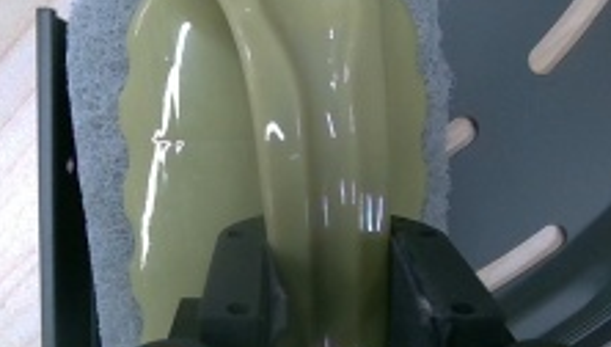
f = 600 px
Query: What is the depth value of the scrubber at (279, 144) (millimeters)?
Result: 91mm
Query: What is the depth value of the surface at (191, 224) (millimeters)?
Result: 103mm
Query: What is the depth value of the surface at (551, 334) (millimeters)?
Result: 175mm
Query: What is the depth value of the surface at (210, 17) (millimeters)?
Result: 98mm
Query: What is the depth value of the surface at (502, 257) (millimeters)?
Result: 173mm
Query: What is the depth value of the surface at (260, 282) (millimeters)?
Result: 79mm
